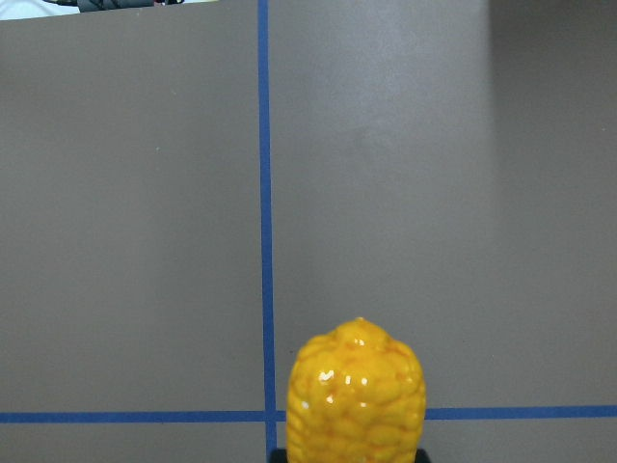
### depth from camera for the spot at pixel x=200, y=36
a) 442 mm
b) 902 mm
c) 1288 mm
d) 631 mm
a)

### Where along the depth axis is the spot at pixel x=103, y=363, counting from the camera?
a) 234 mm
b) 423 mm
c) 765 mm
d) 1383 mm
b)

### distance camera the spot at pixel x=524, y=272
a) 187 mm
b) 400 mm
b)

